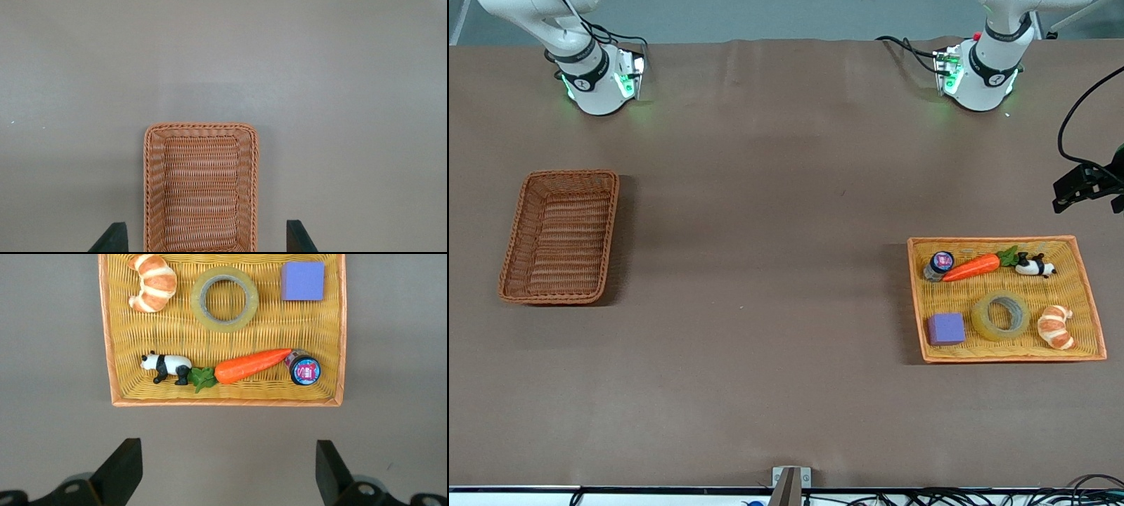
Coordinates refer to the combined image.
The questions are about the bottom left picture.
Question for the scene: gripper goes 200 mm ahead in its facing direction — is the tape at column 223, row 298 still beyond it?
yep
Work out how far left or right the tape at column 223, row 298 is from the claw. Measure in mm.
Measured sideways from the fingers, the position of the tape at column 223, row 298 is 33 mm to the left.
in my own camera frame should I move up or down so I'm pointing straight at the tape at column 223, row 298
Seen from the hand camera, aiming at the tape at column 223, row 298 calls for a shift up.
